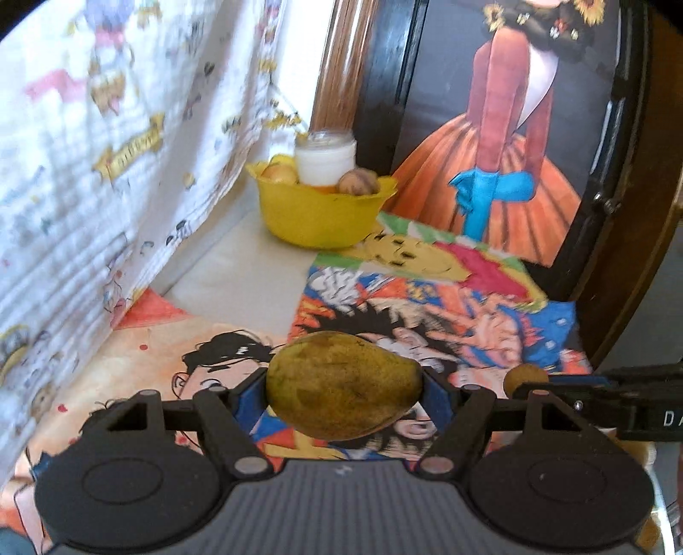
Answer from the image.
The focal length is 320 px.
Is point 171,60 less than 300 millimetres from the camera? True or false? true
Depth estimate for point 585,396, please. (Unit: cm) about 11.5 centimetres
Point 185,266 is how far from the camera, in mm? about 332 millimetres
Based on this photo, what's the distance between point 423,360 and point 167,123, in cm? about 29.7 centimetres
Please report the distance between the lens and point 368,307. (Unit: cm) about 35.1 centimetres
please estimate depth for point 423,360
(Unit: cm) about 29.4 centimetres
